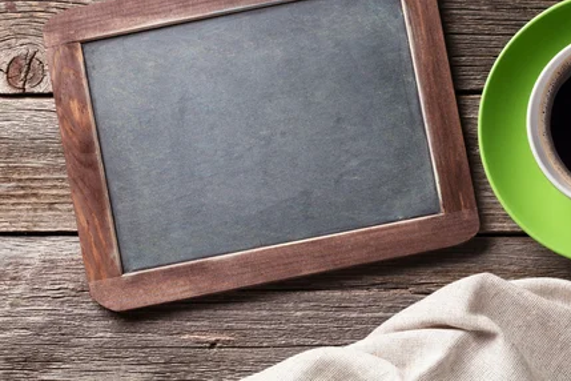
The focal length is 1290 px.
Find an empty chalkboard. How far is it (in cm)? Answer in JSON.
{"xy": [261, 127], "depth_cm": 73.6}
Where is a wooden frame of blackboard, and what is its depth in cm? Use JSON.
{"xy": [284, 253], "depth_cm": 73.1}
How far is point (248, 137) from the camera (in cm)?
73.6
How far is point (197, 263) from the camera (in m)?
0.73
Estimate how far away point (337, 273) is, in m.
0.74
